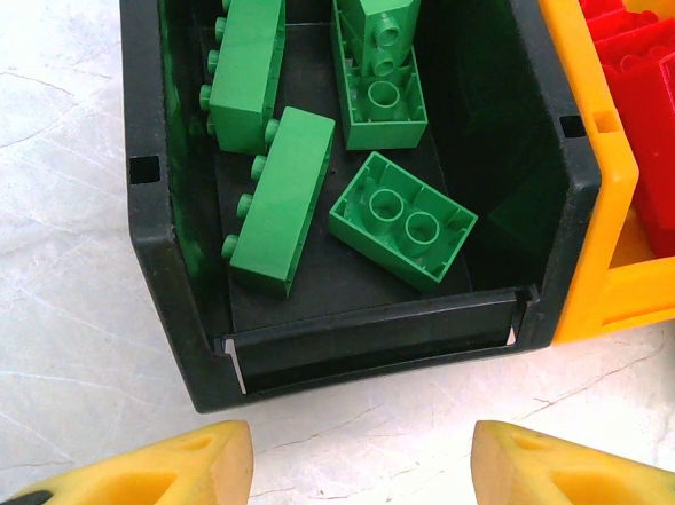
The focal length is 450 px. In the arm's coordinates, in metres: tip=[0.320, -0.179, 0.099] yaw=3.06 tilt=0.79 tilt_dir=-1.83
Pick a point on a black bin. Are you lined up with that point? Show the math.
Black bin: at (366, 349)
Going straight down, the gripper lands at: (325, 437)
Offset right in the image ≈ 0.009 m
Offset up in the image ≈ 0.027 m
Image right, in the arm's axes = (cos(yaw), sin(yaw)) = (cos(3.06), sin(3.06)) = (-0.997, 0.082)
Image up, in the arm's axes = (-sin(yaw), cos(yaw)) = (-0.082, -0.997)
Move = offset right * image right + offset up * image up = 0.009 * (-0.997, 0.082) + 0.027 * (-0.082, -0.997) = (-0.011, -0.026) m
Goal = tip + move = (0.320, -0.179) + (-0.011, -0.026) = (0.309, -0.205) m
Length of the move = sqrt((-0.011)^2 + (-0.026)^2) = 0.028 m
Lined up (within 0.02 m)? 0.028 >= 0.02, so no
